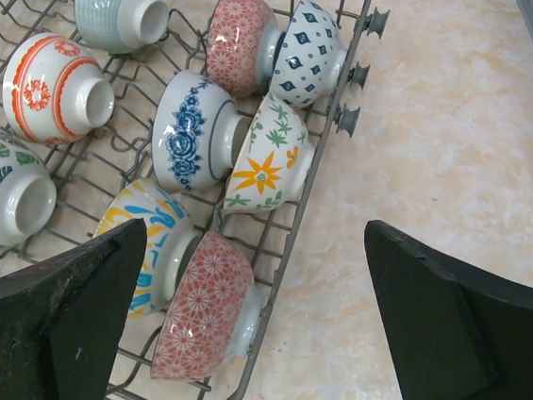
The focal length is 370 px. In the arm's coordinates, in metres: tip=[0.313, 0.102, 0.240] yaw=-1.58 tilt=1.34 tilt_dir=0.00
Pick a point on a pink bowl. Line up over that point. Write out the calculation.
Pink bowl: at (214, 309)
Going straight down, the gripper lands at: (265, 290)
Error right in the picture ≈ -0.032 m
Error up in the picture ≈ -0.018 m
Picture right, in the arm's axes = (cos(yaw), sin(yaw)) = (cos(-1.58), sin(-1.58)) = (-0.009, -1.000)
Picture up, in the arm's axes = (-sin(yaw), cos(yaw)) = (1.000, -0.009)
Move = error right × picture right + error up × picture up = -0.032 × (-0.009, -1.000) + (-0.018) × (1.000, -0.009) = (-0.018, 0.032) m
New position = tip + move = (0.313, 0.102) + (-0.018, 0.032) = (0.295, 0.134) m
Length of the move = √((-0.018)² + 0.032²) = 0.037 m
Already lined up (within 0.02 m)? 0.037 ≥ 0.02, so no
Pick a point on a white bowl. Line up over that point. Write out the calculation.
White bowl: at (311, 58)
Going straight down, the gripper lands at: (265, 290)
Error right in the picture ≈ 0.044 m
Error up in the picture ≈ 0.195 m
Picture right, in the arm's axes = (cos(yaw), sin(yaw)) = (cos(-1.58), sin(-1.58)) = (-0.009, -1.000)
Picture up, in the arm's axes = (-sin(yaw), cos(yaw)) = (1.000, -0.009)
Move = error right × picture right + error up × picture up = 0.044 × (-0.009, -1.000) + 0.195 × (1.000, -0.009) = (0.195, -0.046) m
New position = tip + move = (0.313, 0.102) + (0.195, -0.046) = (0.508, 0.056) m
Length of the move = √(0.195² + (-0.046)²) = 0.200 m
Already lined up (within 0.02 m)? 0.200 ≥ 0.02, so no
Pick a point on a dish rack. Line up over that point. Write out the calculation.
Dish rack: at (92, 168)
Going straight down, the gripper lands at: (265, 290)
Error right in the picture ≈ -0.193 m
Error up in the picture ≈ 0.144 m
Picture right, in the arm's axes = (cos(yaw), sin(yaw)) = (cos(-1.58), sin(-1.58)) = (-0.009, -1.000)
Picture up, in the arm's axes = (-sin(yaw), cos(yaw)) = (1.000, -0.009)
Move = error right × picture right + error up × picture up = -0.193 × (-0.009, -1.000) + 0.144 × (1.000, -0.009) = (0.146, 0.192) m
New position = tip + move = (0.313, 0.102) + (0.146, 0.192) = (0.459, 0.294) m
Length of the move = √(0.146² + 0.192²) = 0.241 m
Already lined up (within 0.02 m)? 0.241 ≥ 0.02, so no
